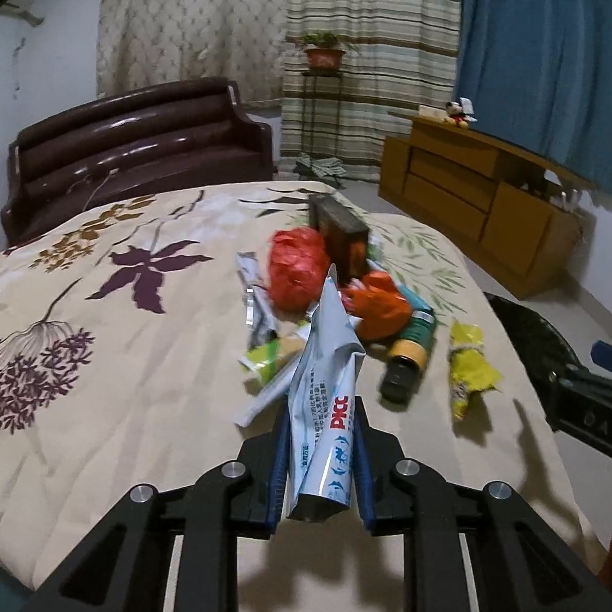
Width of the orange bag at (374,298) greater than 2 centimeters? Yes
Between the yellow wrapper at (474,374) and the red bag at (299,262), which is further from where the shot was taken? The red bag
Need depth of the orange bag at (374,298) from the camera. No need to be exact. About 18 centimeters
